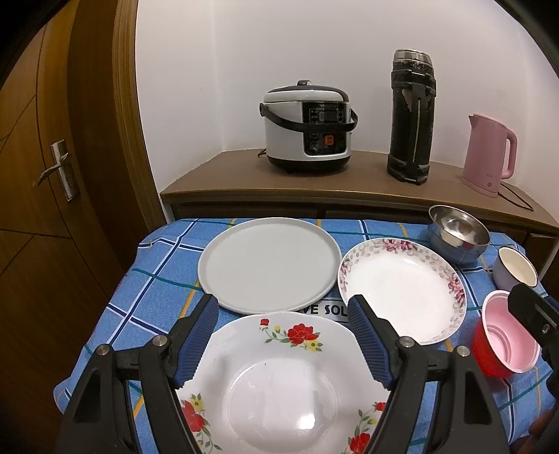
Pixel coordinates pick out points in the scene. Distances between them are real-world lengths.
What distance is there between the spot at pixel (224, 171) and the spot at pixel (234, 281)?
About 36.1 centimeters
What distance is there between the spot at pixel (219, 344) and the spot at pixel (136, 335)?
About 12.6 centimeters
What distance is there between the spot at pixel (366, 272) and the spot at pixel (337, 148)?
About 29.2 centimeters
